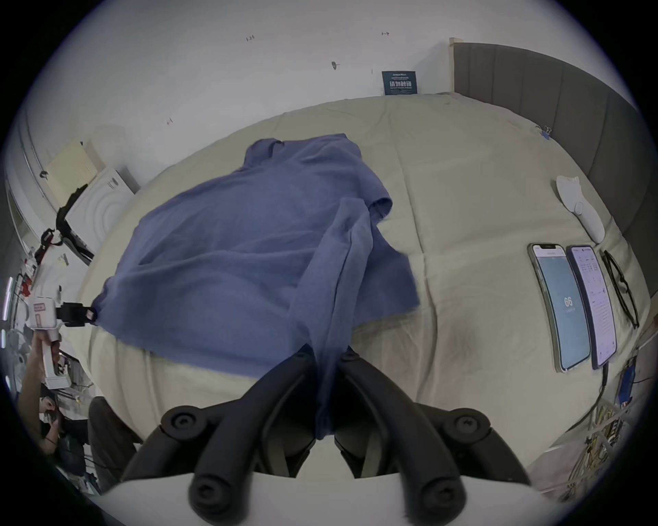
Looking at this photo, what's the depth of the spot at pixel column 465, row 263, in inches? 6
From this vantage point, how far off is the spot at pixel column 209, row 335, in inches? 7
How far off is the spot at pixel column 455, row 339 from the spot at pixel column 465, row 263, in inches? 3
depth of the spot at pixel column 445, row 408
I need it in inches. 4
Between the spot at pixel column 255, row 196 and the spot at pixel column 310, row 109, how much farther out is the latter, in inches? 14
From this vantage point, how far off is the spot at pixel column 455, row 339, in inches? 5
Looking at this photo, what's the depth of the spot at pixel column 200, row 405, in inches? 5
